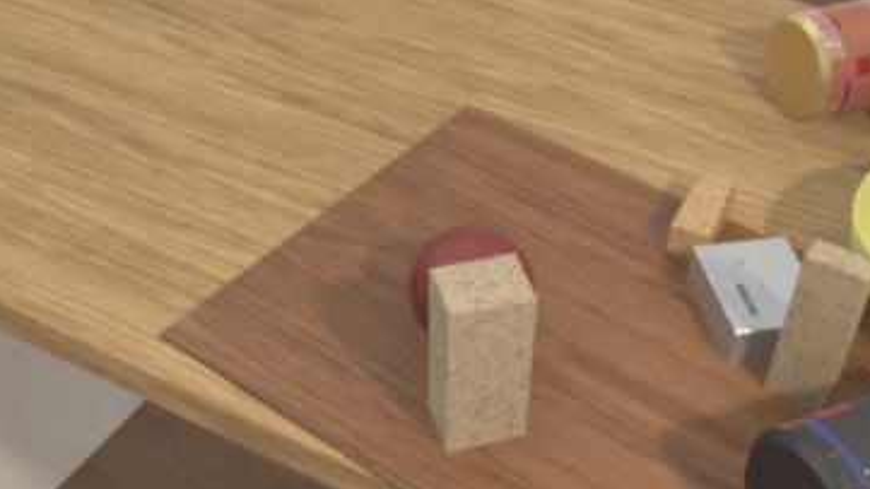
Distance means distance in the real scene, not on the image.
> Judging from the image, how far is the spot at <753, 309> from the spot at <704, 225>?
65 mm
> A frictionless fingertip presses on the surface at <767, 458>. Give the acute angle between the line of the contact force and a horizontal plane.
0°
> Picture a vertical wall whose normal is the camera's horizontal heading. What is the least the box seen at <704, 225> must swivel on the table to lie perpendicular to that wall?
26°
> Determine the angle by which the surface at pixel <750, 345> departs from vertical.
0°
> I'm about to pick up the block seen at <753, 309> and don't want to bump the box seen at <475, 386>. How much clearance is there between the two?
109 mm
